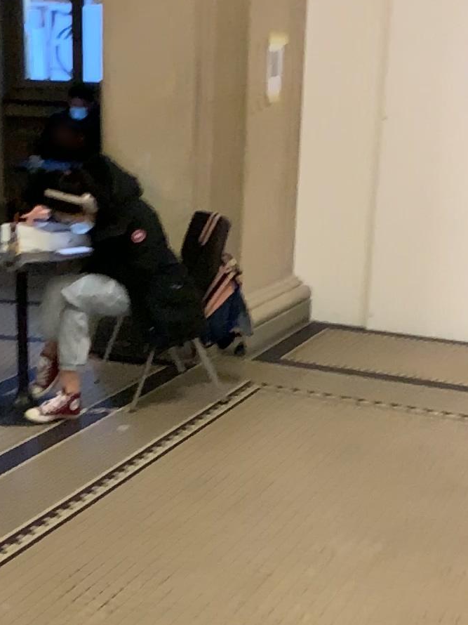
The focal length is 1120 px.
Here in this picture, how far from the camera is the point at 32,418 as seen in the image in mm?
4500

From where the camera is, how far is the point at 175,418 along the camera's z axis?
466cm

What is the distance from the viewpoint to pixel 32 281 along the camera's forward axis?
4631 mm

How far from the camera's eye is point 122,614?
10.1ft

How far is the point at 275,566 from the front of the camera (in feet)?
11.2

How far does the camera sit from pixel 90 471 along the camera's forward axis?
4083 mm

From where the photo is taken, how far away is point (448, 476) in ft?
13.7

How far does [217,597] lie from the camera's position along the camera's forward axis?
3.20m
